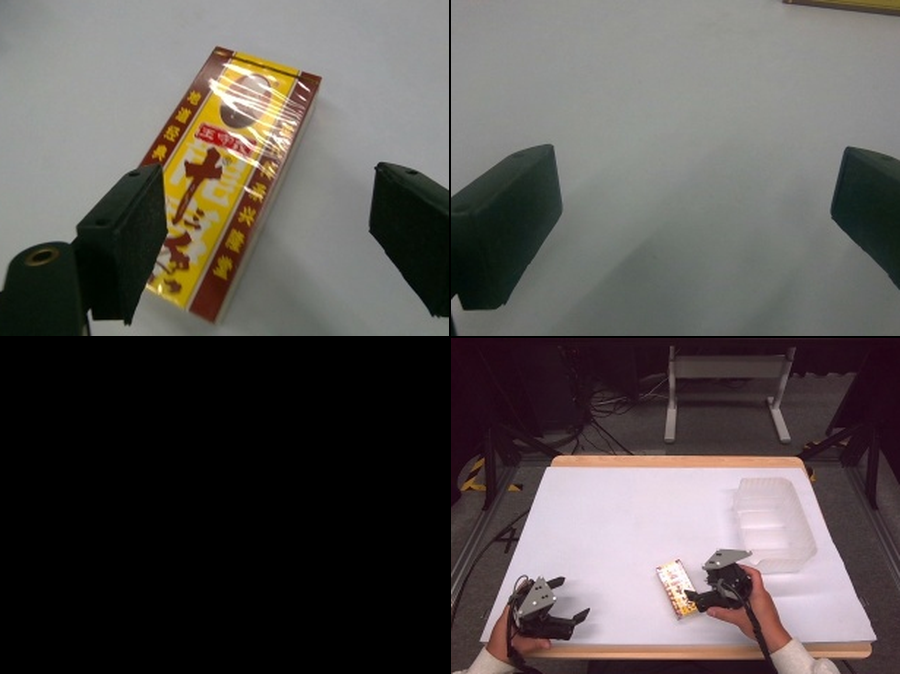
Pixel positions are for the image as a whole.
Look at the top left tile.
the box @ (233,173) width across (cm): 6.0
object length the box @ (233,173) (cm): 12.0
